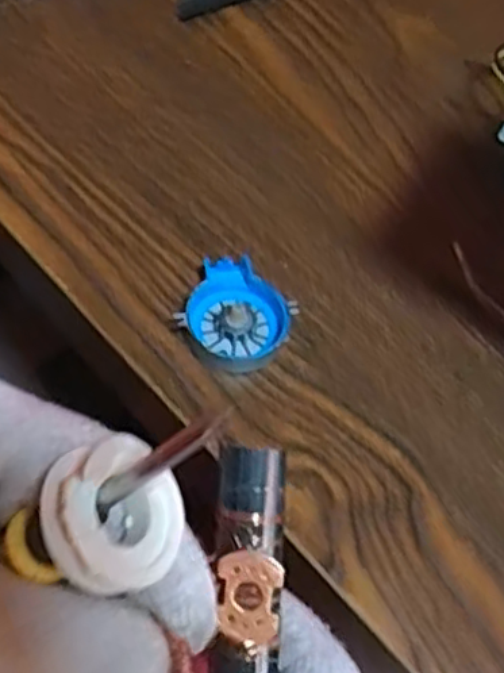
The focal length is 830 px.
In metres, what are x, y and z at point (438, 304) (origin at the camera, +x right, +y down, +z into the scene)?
(0.077, -0.013, 0.347)

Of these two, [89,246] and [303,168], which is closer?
[89,246]

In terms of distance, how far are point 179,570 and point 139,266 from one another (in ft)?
0.528

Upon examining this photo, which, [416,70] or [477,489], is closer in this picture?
[477,489]

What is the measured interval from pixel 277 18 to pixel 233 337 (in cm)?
19.4

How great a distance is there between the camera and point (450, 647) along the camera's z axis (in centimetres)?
27.4

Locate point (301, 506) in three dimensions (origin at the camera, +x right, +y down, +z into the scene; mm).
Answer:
(17, 59, 293)

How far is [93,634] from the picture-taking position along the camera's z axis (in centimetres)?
19.9

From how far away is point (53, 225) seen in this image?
346mm

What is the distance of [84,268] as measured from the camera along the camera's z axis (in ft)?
1.106

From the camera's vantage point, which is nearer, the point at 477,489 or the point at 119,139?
the point at 477,489

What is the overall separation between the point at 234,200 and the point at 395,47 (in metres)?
0.120

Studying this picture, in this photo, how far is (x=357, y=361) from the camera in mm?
329

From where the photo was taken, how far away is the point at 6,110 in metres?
0.374

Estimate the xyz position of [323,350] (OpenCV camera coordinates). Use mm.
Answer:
(28, 5, 329)

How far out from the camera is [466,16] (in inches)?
16.90

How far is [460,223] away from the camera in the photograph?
1.202ft

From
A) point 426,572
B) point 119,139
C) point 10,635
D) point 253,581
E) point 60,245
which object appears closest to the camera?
point 10,635

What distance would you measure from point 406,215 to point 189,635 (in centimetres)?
21.9

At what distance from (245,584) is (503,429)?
0.136m

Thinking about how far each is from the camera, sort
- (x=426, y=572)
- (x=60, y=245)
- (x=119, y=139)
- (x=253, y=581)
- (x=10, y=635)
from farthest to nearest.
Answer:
1. (x=119, y=139)
2. (x=60, y=245)
3. (x=426, y=572)
4. (x=253, y=581)
5. (x=10, y=635)

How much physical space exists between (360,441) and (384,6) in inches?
9.71

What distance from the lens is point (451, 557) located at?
0.292m
